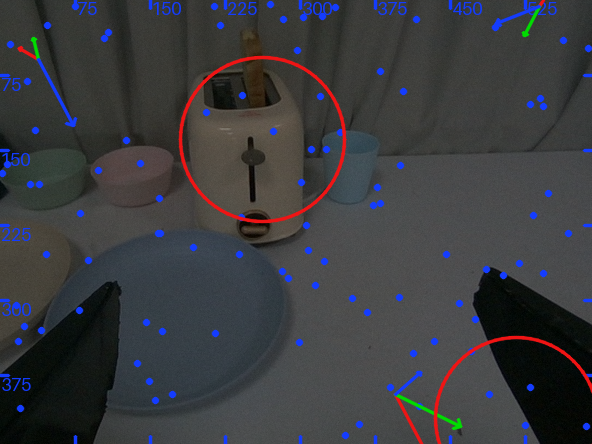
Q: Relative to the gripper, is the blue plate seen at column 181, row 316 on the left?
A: yep
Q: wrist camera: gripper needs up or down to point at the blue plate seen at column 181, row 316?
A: down
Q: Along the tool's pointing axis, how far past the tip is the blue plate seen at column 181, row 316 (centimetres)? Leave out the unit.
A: 23.3
